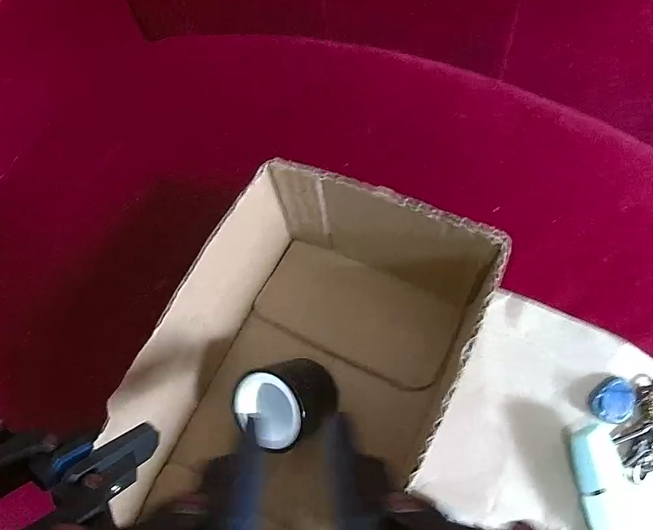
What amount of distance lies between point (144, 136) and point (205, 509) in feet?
1.082

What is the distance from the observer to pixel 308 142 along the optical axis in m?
0.294

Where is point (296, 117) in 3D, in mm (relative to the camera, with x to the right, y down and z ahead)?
(-22, -119, 311)

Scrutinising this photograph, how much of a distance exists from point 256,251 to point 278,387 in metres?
0.082

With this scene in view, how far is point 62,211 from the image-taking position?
291 millimetres

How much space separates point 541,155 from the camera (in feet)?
0.897

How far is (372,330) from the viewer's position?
213 mm

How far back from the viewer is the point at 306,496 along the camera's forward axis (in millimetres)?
175

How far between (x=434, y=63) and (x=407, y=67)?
0.031 m

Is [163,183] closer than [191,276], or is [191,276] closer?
[191,276]

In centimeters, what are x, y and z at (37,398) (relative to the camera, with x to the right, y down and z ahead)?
(-19.2, 8.3, 21.0)

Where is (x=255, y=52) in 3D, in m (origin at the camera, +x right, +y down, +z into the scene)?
(-0.067, -0.222, 0.375)

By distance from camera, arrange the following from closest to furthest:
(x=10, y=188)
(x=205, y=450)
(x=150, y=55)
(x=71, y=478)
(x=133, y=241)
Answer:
(x=71, y=478)
(x=205, y=450)
(x=133, y=241)
(x=10, y=188)
(x=150, y=55)

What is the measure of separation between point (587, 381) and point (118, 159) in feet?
1.248

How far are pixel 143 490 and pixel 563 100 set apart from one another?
453 millimetres

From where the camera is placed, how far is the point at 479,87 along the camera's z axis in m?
0.318

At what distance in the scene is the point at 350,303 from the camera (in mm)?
221

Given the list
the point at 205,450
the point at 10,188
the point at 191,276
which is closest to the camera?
the point at 191,276

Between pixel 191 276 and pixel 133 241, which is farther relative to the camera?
pixel 133 241

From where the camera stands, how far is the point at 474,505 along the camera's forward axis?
0.560 feet

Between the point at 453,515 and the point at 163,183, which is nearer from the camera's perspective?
the point at 453,515

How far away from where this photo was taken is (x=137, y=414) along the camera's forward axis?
0.153 m

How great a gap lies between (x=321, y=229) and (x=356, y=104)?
146mm
